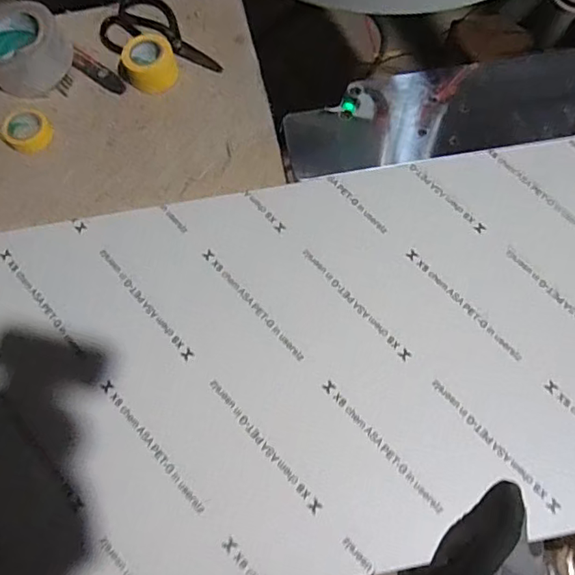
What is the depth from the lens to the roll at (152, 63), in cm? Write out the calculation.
Opposite edges: (149, 32), (149, 94)
Actual size across the line of sight ≈ 8.3 cm
Size in the image = 94 - 32 = 62 px
Focal length ≈ 500 px
Depth = focal length * actual size / size in the image = 500 * 8.3 / 62 = 66.9 cm
